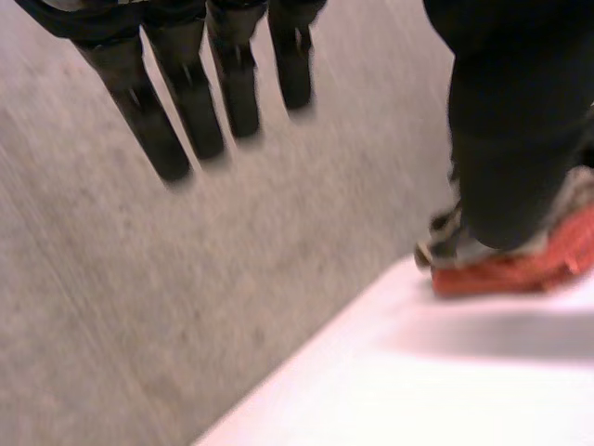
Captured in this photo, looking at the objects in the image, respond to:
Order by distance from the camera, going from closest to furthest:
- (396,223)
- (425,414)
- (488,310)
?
1. (425,414)
2. (488,310)
3. (396,223)

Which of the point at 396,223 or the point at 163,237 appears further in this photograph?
the point at 396,223

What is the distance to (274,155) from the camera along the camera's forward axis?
0.78 meters

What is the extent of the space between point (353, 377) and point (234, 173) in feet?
1.41

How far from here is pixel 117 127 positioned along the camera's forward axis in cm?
61.3

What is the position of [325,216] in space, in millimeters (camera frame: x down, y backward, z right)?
(-21, -826, 62)

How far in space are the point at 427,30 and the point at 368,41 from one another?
366 millimetres

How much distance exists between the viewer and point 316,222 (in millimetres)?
807

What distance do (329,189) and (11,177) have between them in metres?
0.59

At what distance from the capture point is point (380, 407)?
0.42 m

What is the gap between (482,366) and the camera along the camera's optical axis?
0.40 meters

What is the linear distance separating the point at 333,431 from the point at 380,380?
90 millimetres

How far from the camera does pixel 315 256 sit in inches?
30.85

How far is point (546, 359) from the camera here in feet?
1.18

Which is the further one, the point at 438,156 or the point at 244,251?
the point at 438,156

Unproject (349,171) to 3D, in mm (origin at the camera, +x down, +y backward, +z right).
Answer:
(-135, -903, 127)

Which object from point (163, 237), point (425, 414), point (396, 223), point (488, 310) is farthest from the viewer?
point (396, 223)

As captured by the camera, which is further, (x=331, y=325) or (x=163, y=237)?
(x=331, y=325)

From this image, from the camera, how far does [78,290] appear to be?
20.80 inches

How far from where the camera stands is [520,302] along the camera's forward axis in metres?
0.47

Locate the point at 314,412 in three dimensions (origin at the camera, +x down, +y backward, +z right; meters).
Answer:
(0.244, -0.477, 0.021)

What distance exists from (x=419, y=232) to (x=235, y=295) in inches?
22.72

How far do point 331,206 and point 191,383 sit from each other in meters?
0.47
